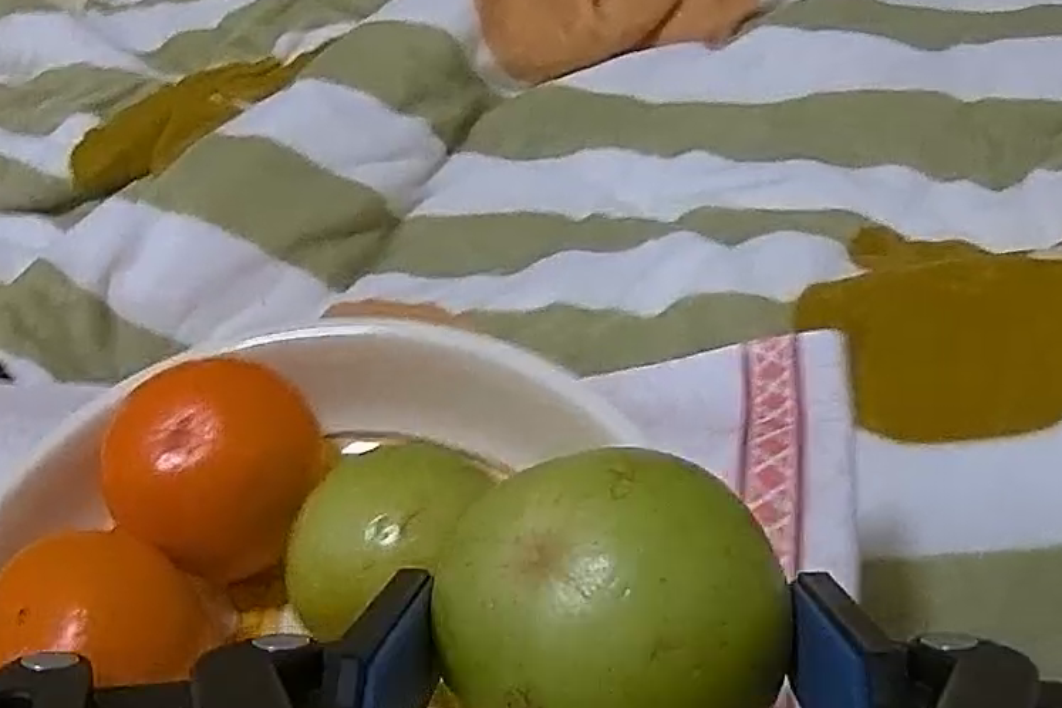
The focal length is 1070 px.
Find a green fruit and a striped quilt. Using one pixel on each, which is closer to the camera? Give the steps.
Green fruit: pixel (610, 606), depth ≈ 11.7 cm
Striped quilt: pixel (610, 93), depth ≈ 73.6 cm
Depths: 11.7 < 73.6
Answer: green fruit
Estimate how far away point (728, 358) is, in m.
0.33
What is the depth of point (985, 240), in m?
0.59
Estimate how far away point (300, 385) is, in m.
0.28
